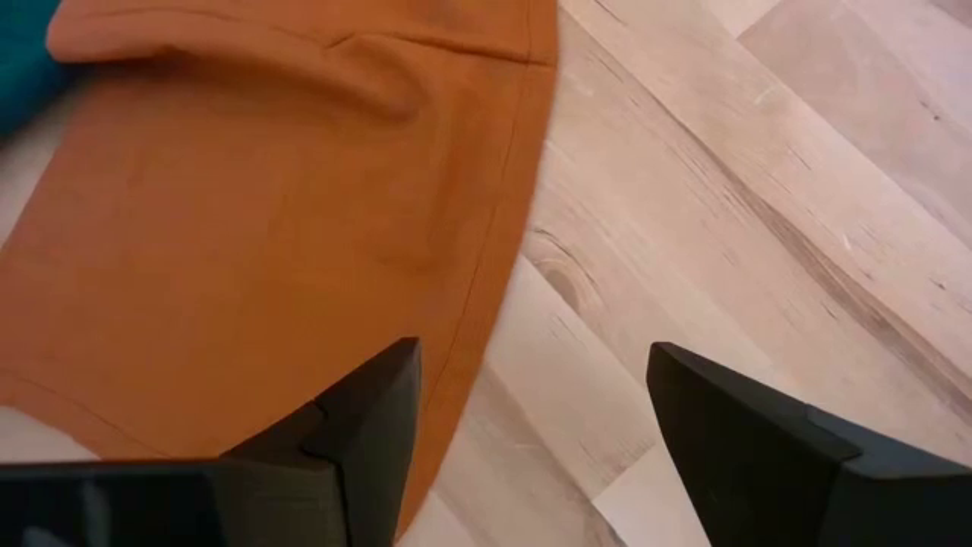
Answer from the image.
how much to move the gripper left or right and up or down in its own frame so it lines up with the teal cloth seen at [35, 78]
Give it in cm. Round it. 22 centimetres to the left / 6 centimetres up.
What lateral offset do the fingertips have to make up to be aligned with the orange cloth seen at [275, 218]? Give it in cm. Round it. 10 centimetres to the left.
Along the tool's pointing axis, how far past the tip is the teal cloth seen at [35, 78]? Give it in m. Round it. 0.16 metres.
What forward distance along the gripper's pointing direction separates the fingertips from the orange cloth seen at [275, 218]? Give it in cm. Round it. 12 centimetres.
